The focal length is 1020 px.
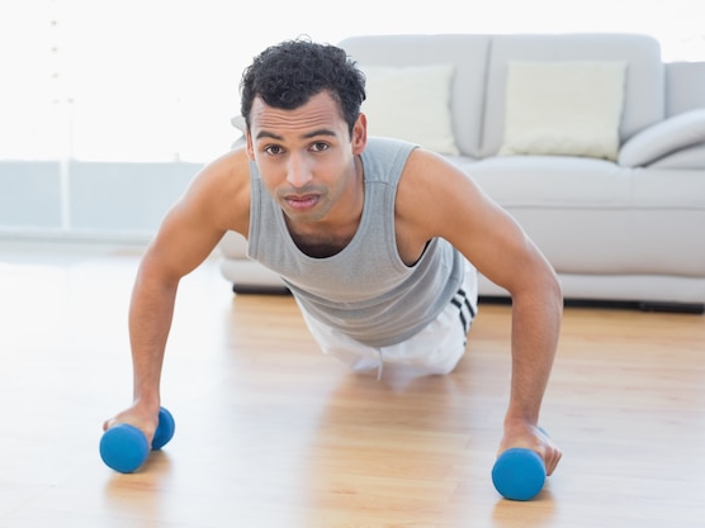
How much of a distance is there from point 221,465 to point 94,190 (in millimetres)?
3520

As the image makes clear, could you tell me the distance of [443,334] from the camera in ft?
8.39

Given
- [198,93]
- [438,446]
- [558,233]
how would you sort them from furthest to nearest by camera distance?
[198,93] > [558,233] > [438,446]

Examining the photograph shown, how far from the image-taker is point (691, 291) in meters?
3.55

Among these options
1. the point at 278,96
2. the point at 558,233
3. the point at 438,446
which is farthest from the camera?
the point at 558,233

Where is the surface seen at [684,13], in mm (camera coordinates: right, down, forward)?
(1501, -1136, 4625)

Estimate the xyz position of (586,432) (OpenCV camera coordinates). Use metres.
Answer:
(0.51, 0.37, 2.24)

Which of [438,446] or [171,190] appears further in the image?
[171,190]

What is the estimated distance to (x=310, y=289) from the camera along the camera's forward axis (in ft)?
7.14

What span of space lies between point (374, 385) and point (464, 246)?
2.71 ft

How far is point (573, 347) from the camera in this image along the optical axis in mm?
3070

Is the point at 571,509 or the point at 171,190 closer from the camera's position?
the point at 571,509

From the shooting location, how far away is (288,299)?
3.83 meters

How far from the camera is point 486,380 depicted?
2.71 m

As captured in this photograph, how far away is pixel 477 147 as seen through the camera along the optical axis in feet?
14.2

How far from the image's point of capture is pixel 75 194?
531 centimetres

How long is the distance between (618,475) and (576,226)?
1.72 metres

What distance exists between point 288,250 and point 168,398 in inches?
27.1

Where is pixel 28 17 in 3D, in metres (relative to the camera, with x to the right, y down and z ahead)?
(-1.67, -1.28, 5.28)

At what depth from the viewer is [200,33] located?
5063 millimetres

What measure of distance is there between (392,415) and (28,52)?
3704mm

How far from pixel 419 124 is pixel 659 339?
1471 mm

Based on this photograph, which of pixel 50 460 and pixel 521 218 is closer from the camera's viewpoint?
pixel 50 460
